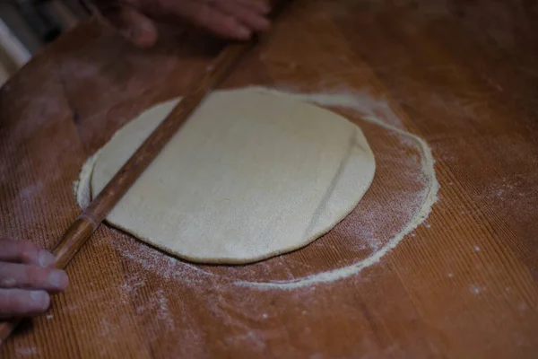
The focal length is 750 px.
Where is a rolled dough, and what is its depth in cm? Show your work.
Pixel: (240, 178)
Opposite edges: (79, 191), (372, 161)
Size in the image = sqrt((372 - 79)^2 + (191 - 161)^2) = 295 px
Actual size: about 25.5 cm
Depth = focal length * actual size / size in the image = 750 * 25.5 / 295 = 64.8 cm
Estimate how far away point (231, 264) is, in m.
0.60
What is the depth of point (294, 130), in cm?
68.5
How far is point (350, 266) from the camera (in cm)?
60.0
